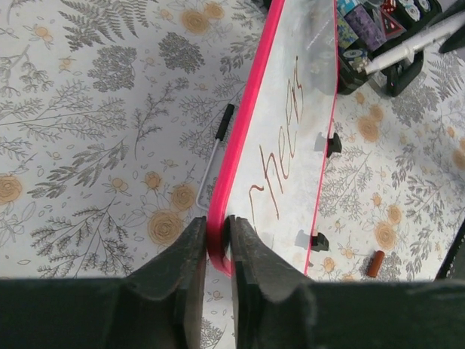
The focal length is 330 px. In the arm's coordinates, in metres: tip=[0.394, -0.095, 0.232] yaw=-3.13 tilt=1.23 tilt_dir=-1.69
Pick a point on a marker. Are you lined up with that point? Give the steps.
Marker: at (445, 28)
Where the gripper would land if lowered straight down: (222, 225)
Gap right in the image ~ 0.143 m
Gap up in the image ~ 0.135 m
Image right, in the arm's axes = (cos(yaw), sin(yaw)) = (cos(-3.13), sin(-3.13)) = (-1.000, -0.012)
Image up, in the arm's axes = (-sin(yaw), cos(yaw)) = (0.012, -1.000)
Move = gap right * image right + gap up * image up = 0.143 * (-1.000, -0.012) + 0.135 * (0.012, -1.000) = (-0.141, -0.137) m
Target = tip + move = (0.394, -0.095) + (-0.141, -0.137) = (0.253, -0.232) m
Length of the move = sqrt((-0.141)**2 + (-0.137)**2) = 0.197 m
Lined up (within 0.02 m)? 0.197 >= 0.02, so no
